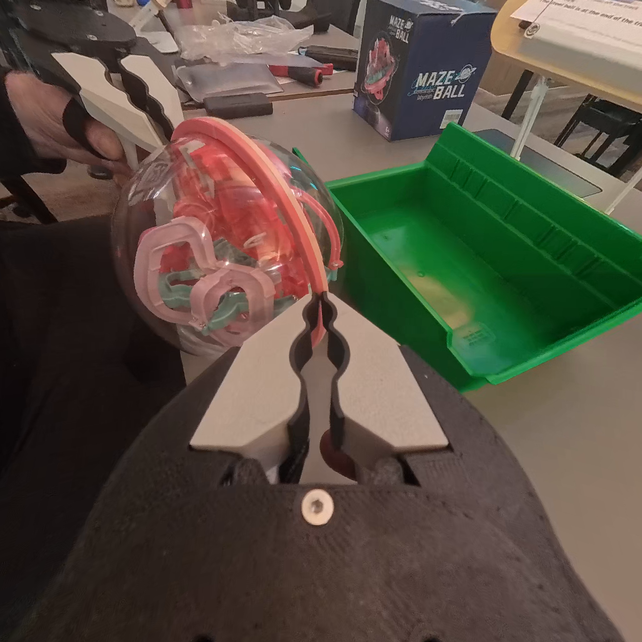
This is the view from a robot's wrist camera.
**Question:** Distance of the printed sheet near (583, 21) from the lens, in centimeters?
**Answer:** around 26.8 cm

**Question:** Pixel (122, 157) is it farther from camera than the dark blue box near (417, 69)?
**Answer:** no

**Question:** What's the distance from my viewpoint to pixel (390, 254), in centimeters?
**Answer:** around 34.2 cm

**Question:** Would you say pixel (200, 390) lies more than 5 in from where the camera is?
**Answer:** no

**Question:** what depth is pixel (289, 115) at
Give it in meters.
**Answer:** around 0.567 m

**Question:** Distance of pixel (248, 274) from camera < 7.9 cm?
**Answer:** no

